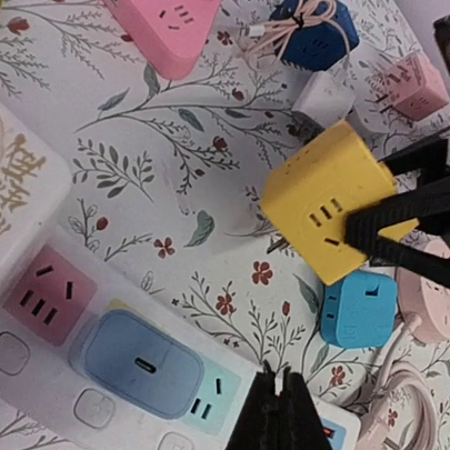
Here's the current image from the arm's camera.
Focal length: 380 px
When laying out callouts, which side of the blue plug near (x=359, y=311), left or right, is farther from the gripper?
Right.
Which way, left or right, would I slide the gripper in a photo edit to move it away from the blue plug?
Left.
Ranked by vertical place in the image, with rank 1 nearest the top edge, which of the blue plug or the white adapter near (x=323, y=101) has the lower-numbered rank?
The white adapter.
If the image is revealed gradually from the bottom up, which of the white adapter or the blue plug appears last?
The white adapter.
